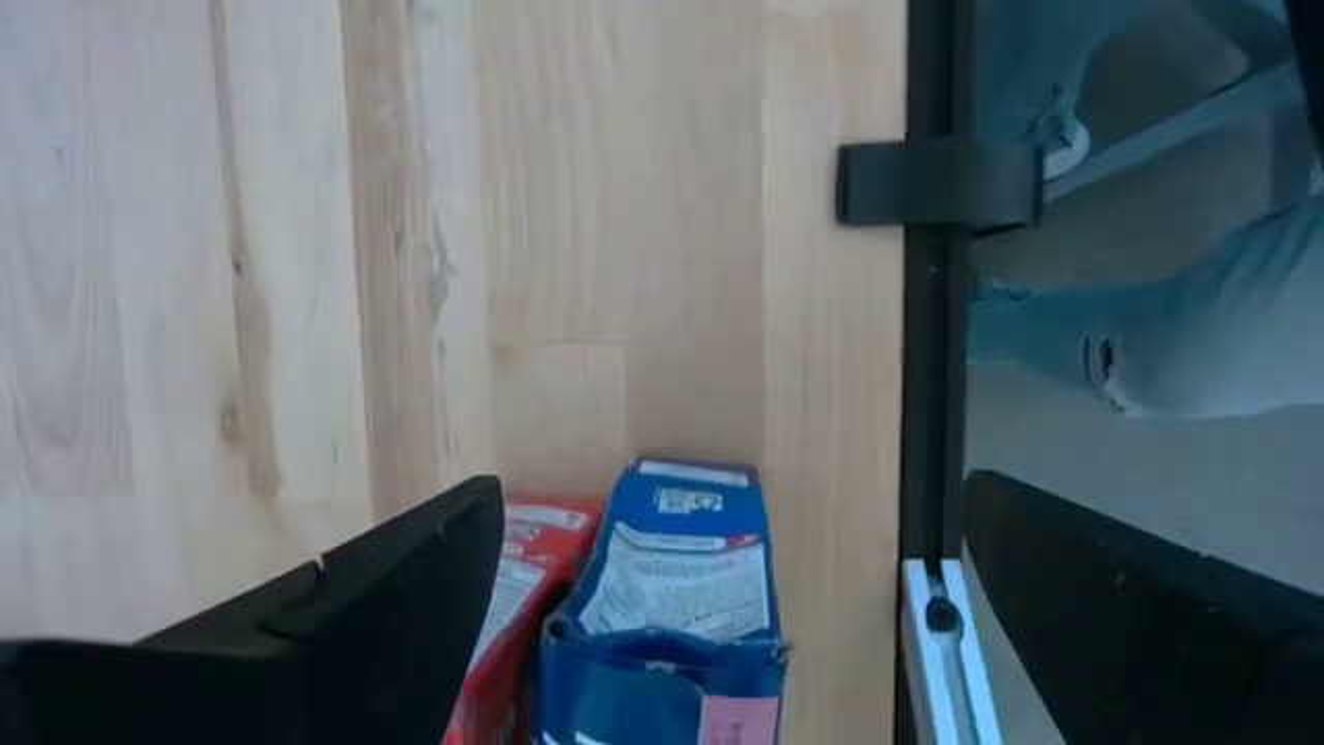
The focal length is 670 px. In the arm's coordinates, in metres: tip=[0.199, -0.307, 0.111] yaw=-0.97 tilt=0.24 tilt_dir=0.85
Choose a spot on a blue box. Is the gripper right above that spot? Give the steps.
Blue box: pixel (667, 590)
Where the gripper would land: (720, 396)
Gap right in the picture ≈ -0.012 m
Gap up in the picture ≈ -0.027 m
Picture right, in the arm's axes = (cos(yaw), sin(yaw)) = (cos(-0.97), sin(-0.97)) = (0.565, -0.825)
Picture up, in the arm's axes = (-sin(yaw), cos(yaw)) = (0.825, 0.565)
Move = gap right * picture right + gap up * picture up = -0.012 * (0.565, -0.825) + (-0.027) * (0.825, 0.565) = (-0.029, -0.005) m
New position = tip + move = (0.199, -0.307) + (-0.029, -0.005) = (0.170, -0.312) m
Length of the move = sqrt((-0.029)^2 + (-0.005)^2) = 0.029 m
Lined up (within 0.02 m)? 0.029 >= 0.02, so no
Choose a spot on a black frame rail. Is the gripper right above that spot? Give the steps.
Black frame rail: pixel (934, 311)
Where the gripper would land: (720, 396)
Gap right in the picture ≈ 0.067 m
Gap up in the picture ≈ 0.028 m
Picture right, in the arm's axes = (cos(yaw), sin(yaw)) = (cos(-0.97), sin(-0.97)) = (0.565, -0.825)
Picture up, in the arm's axes = (-sin(yaw), cos(yaw)) = (0.825, 0.565)
Move = gap right * picture right + gap up * picture up = 0.067 * (0.565, -0.825) + 0.028 * (0.825, 0.565) = (0.061, -0.039) m
New position = tip + move = (0.199, -0.307) + (0.061, -0.039) = (0.260, -0.346) m
Length of the move = sqrt(0.061^2 + (-0.039)^2) = 0.072 m
Lined up (within 0.02 m)? 0.072 >= 0.02, so no
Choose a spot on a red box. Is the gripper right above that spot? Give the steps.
Red box: pixel (526, 580)
Where the gripper would land: (720, 396)
Gap right in the picture ≈ -0.049 m
Gap up in the picture ≈ -0.038 m
Picture right, in the arm's axes = (cos(yaw), sin(yaw)) = (cos(-0.97), sin(-0.97)) = (0.565, -0.825)
Picture up, in the arm's axes = (-sin(yaw), cos(yaw)) = (0.825, 0.565)
Move = gap right * picture right + gap up * picture up = -0.049 * (0.565, -0.825) + (-0.038) * (0.825, 0.565) = (-0.059, 0.019) m
New position = tip + move = (0.199, -0.307) + (-0.059, 0.019) = (0.140, -0.288) m
Length of the move = sqrt((-0.059)^2 + 0.019^2) = 0.062 m
Lined up (within 0.02 m)? 0.062 >= 0.02, so no
